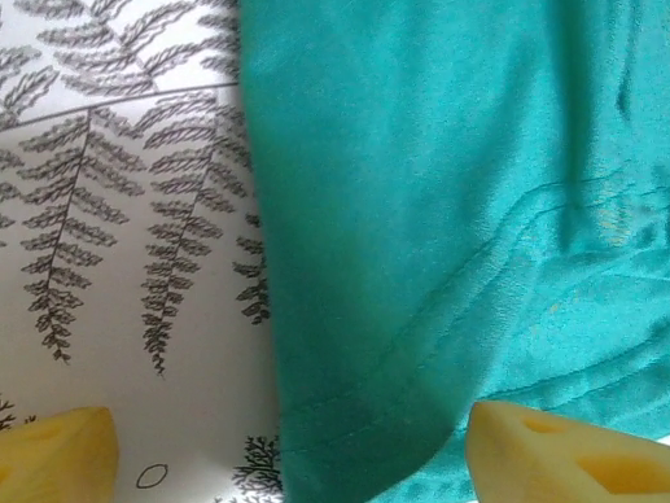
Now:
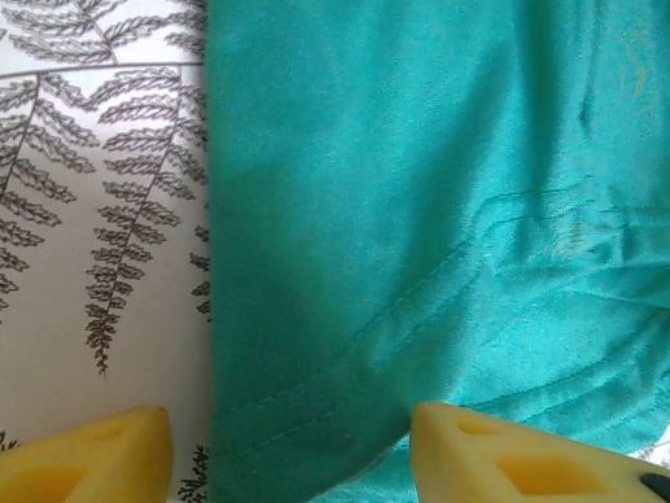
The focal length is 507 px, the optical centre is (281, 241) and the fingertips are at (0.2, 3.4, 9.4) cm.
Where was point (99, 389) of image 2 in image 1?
[159, 389]
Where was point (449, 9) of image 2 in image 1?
[476, 7]
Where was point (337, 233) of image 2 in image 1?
[374, 238]
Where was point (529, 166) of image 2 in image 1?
[567, 156]
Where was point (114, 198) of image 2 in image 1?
[162, 217]
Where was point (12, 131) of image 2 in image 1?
[69, 163]
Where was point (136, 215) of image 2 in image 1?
[183, 231]
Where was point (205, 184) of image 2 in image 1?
[244, 197]
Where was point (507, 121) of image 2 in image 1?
[541, 113]
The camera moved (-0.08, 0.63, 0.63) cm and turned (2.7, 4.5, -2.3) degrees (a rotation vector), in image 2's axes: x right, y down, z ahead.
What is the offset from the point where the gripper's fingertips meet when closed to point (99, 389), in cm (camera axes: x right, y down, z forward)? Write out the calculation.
Match in image 1: (159, 389)
Lens distortion: small
Corrected for the turn = (159, 389) rotated by (-2.7, -4.5, 2.3) degrees = (107, 413)
Disparity in y = 413 - 389 = 24 px
Pixels from centre = 413 - 241 = 172 px
Depth = (focal length * move down - pixels from centre * move ahead) / disparity = (507 * 0.63 - 172 * 0.63) / 24 = (319.41 - 108.36) / 24 = 211.05 / 24 = 8.8 cm
Right of the camera = (x - centre x) * depth / focal length = (99 - 281) * 8.8 / 507 = -3.2 cm
Down from the camera = (y - centre y) * depth / focal length = (389 - 241) * 8.8 / 507 = 2.6 cm
Offset = (right, down, depth) - fingertips = (-3.2, 2.6, 8.8) - (0.2, 3.4, 9.4) = (-3.4, -0.8, -0.6) cm
Would the fingertips close on that exact spot? maybe
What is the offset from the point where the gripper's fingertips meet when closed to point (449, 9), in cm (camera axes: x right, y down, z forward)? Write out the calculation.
Match in image 1: (476, 7)
Lens distortion: small
Corrected for the turn = (476, 7) rotated by (-2.7, -4.5, 2.3) degrees = (436, 48)
Disparity in y = 48 - 9 = 39 px
Pixels from centre = 48 - 241 = -193 px
Depth = (focal length * move down - pixels from centre * move ahead) / disparity = (507 * 0.63 - (-193) * 0.63) / 39 = (319.41 - (-121.59)) / 39 = 441 / 39 = 11.3 cm
Right of the camera = (x - centre x) * depth / focal length = (449 - 281) * 11.3 / 507 = 3.7 cm
Down from the camera = (y - centre y) * depth / focal length = (9 - 241) * 11.3 / 507 = -5.2 cm
Offset = (right, down, depth) - fingertips = (3.7, -5.2, 11.3) - (0.2, 3.4, 9.4) = (3.5, -8.6, 1.9) cm
Would the fingertips close on that exact spot? no
